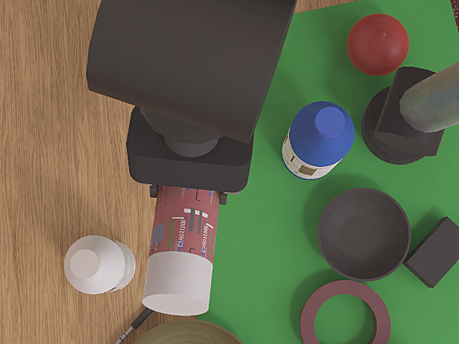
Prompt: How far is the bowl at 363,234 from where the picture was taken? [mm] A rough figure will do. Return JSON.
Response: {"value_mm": 1039}

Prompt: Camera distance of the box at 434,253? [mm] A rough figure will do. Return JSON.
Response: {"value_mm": 1014}

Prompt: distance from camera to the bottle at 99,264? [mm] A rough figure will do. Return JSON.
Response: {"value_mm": 859}

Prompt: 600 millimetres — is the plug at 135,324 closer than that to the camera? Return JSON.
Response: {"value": false}

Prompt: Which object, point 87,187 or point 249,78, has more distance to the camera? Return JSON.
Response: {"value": "point 87,187"}

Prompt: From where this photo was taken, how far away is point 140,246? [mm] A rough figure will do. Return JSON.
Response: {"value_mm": 1043}

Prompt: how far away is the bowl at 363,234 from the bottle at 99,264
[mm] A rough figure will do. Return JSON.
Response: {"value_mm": 353}

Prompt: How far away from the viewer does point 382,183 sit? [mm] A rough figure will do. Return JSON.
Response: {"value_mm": 1051}

